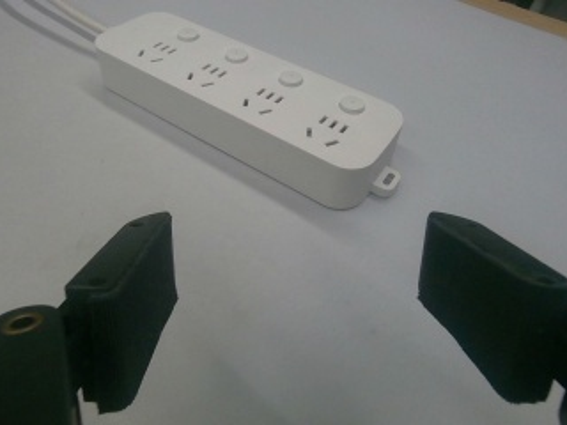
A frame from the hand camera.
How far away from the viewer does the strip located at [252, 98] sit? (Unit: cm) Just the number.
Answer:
22.0
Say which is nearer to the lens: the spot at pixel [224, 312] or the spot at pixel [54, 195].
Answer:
spot at pixel [224, 312]
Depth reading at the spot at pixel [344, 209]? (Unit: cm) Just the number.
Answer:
21.6
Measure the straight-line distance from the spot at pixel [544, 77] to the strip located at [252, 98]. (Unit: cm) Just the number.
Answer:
26.5
